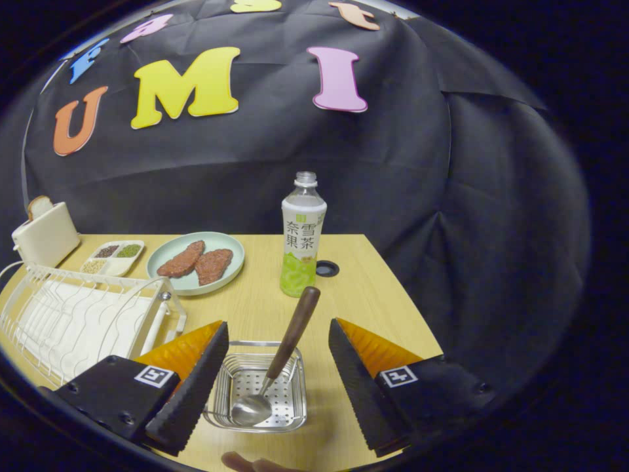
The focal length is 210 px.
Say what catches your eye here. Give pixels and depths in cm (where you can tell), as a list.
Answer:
- small metal basket (285, 401)
- drink bottle (303, 236): 26.3 cm
- white wire dish rack (78, 321)
- cream toaster (46, 233)
- wooden counter (373, 295): 33.8 cm
- pale green plate (232, 252): 40.0 cm

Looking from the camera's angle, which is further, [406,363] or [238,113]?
[238,113]

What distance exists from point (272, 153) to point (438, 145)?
565 mm

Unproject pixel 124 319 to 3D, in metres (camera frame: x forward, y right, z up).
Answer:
(0.195, -0.283, -0.148)

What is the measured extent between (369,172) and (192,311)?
59.9 cm

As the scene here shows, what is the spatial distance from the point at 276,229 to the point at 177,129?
45.6 cm

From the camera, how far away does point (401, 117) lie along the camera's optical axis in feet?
1.717

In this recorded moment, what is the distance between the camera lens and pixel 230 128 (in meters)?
0.459

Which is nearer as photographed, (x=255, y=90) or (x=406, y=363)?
(x=406, y=363)

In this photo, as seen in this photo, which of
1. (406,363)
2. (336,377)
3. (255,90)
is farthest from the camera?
(255,90)

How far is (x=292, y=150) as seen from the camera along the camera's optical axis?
1.724 feet

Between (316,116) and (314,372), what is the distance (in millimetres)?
627

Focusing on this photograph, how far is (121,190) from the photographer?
435 mm

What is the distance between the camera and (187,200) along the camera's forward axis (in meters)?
0.522

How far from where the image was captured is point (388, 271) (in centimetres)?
40.6

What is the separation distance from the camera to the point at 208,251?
404 millimetres

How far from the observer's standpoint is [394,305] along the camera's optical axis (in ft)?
1.037

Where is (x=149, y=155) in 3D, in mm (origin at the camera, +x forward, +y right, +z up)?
(422, -456, 276)
